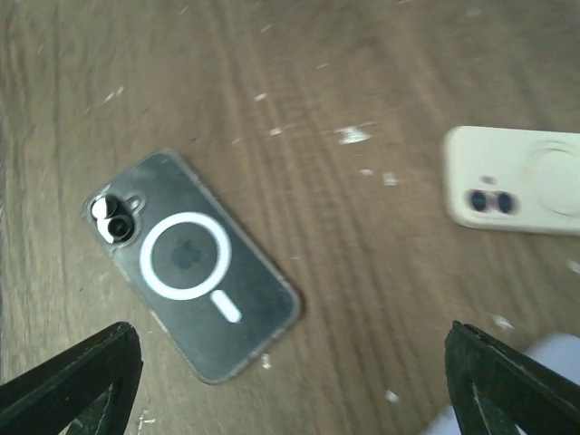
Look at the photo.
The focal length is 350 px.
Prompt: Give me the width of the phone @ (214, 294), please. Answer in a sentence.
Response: Side to side, the width of the phone @ (214, 294) is about 7.5 centimetres.

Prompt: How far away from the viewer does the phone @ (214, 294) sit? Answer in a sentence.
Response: The distance from the camera to the phone @ (214, 294) is 21.7 centimetres.

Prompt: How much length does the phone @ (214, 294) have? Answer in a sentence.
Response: The length of the phone @ (214, 294) is about 15.3 centimetres.

